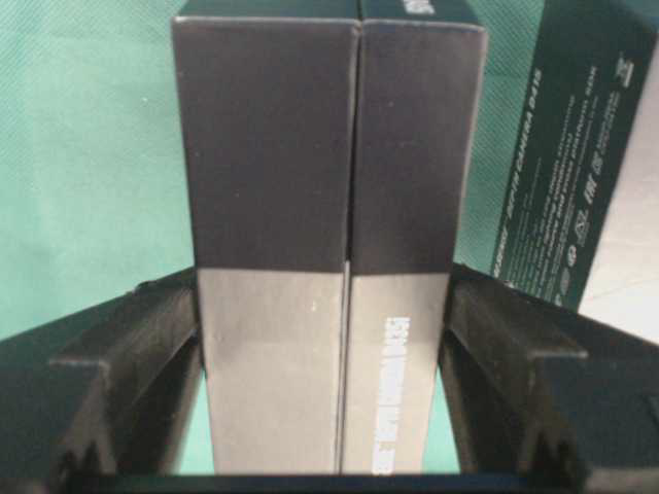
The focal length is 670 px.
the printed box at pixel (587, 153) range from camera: 155 mm
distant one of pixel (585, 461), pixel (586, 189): Pixel (586, 189)
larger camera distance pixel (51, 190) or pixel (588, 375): Pixel (51, 190)
